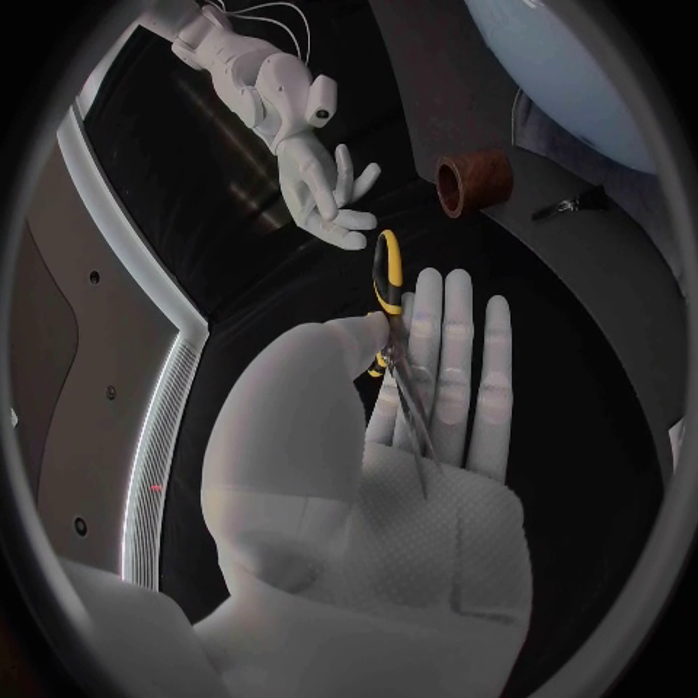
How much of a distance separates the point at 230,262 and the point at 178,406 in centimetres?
88.5

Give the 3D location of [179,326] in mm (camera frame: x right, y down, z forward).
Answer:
(-1281, -140, 1155)

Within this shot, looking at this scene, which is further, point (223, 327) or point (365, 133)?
point (223, 327)

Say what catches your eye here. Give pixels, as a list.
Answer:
- scissors (384, 281)

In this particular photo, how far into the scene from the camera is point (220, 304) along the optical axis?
1.351 metres

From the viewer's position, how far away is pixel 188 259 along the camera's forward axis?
107.4cm

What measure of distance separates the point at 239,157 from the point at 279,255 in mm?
541

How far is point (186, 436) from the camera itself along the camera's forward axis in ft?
3.075

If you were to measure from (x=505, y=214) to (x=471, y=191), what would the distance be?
4.11 inches

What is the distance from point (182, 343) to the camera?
1171mm

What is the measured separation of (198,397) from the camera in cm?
107.2

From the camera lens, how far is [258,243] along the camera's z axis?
1100 millimetres

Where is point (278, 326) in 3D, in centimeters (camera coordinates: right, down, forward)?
(-37.4, -9.7, 98.5)

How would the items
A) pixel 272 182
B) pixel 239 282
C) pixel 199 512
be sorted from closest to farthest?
pixel 199 512 < pixel 272 182 < pixel 239 282

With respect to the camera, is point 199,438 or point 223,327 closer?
point 199,438

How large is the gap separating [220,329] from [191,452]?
780 mm

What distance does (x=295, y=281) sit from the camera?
43.19 inches

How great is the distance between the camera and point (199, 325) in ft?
4.381
